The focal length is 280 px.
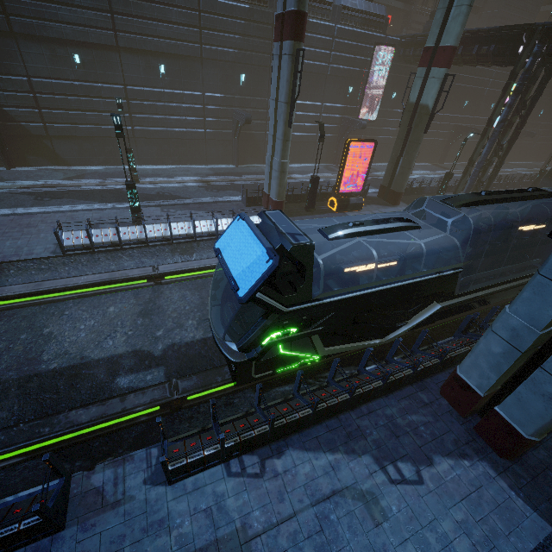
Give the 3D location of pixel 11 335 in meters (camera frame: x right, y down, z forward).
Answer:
(-9.85, 2.23, 10.29)

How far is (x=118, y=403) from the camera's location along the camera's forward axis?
7941 millimetres

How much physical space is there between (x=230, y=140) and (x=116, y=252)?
58.8ft

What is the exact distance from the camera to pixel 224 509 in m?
5.97

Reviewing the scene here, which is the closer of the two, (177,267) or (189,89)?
(177,267)

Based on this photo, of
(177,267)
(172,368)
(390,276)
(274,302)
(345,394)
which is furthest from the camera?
(177,267)

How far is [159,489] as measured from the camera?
6137 mm

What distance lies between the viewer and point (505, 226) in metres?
9.89

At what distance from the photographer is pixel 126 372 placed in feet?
31.3

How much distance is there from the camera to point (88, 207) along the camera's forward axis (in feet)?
56.1

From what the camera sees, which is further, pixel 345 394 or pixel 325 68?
pixel 325 68

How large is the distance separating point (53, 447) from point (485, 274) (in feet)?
48.7

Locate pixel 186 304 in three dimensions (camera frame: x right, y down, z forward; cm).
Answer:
(-407, 128, 1258)

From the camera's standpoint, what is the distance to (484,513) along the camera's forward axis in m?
6.36

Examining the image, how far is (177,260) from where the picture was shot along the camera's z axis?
14734 mm

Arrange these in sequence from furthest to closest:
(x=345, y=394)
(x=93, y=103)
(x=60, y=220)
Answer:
(x=93, y=103)
(x=60, y=220)
(x=345, y=394)

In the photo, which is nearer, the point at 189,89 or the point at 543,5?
the point at 189,89

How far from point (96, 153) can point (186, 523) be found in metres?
26.8

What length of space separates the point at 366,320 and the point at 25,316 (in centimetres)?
1311

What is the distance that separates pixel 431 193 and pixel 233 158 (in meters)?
19.6

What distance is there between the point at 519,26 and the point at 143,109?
27.8m

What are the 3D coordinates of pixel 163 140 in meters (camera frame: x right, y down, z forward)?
(-10.02, -12.10, 24.58)

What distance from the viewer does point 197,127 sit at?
24.9 meters
